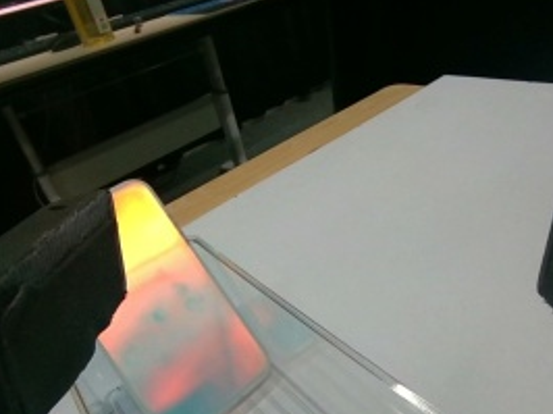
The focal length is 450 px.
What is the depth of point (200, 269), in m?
0.273
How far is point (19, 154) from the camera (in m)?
1.448
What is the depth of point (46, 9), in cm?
136.6
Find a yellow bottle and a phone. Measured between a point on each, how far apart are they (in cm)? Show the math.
Yellow bottle: pixel (100, 32), depth ≈ 115.8 cm
Phone: pixel (179, 344), depth ≈ 25.5 cm
Difference across the image ≈ 72.6 cm
Depth difference = 115.8 - 25.5 = 90.3 cm
Total distance = √(difference across the image² + depth difference²) = √(72.6² + 90.3²) = 115.9 cm
